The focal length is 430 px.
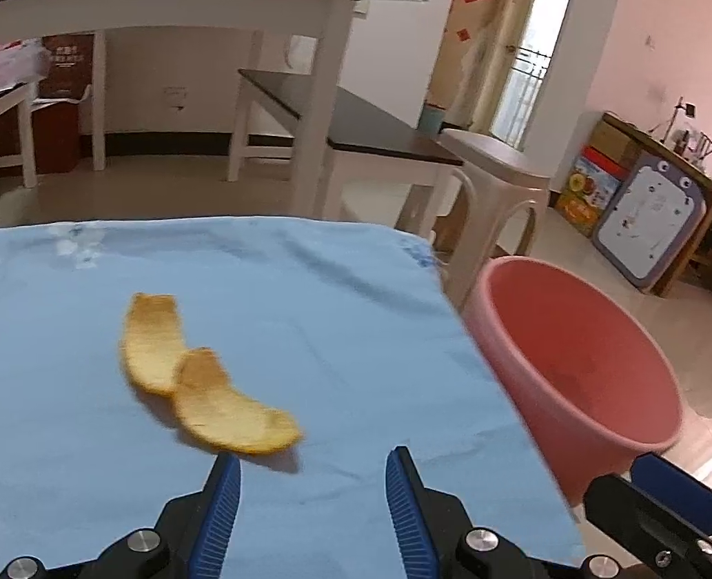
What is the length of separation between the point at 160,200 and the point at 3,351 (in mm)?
1287

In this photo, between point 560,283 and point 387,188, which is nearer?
point 560,283

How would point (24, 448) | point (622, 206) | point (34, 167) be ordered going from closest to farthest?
point (24, 448), point (34, 167), point (622, 206)

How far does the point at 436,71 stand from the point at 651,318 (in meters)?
2.32

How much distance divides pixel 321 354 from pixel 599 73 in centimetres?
265.5

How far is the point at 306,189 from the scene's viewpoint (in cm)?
73.5

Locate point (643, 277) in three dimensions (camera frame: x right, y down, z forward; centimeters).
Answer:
(156.0, -12.6, 192.0)

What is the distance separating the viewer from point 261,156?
5.763 feet

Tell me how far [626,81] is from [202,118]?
2472 mm

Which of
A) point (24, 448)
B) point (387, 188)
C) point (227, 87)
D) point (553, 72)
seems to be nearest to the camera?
point (24, 448)

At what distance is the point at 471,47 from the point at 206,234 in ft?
10.99

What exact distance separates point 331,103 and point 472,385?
0.54m

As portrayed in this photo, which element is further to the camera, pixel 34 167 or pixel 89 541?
pixel 34 167

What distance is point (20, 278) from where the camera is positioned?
242 millimetres

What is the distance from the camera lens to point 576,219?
7.693 feet

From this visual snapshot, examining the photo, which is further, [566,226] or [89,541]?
[566,226]

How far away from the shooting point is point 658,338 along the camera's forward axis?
1.61 metres

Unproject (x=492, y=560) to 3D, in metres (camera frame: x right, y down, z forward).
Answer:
(0.028, 0.050, 0.066)

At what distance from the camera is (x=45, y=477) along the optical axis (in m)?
0.15

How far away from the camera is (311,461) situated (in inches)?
8.00

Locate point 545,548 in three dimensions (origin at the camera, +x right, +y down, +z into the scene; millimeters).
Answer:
(109, 136, 185)

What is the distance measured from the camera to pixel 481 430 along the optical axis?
24.2 centimetres

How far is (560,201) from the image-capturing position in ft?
8.05
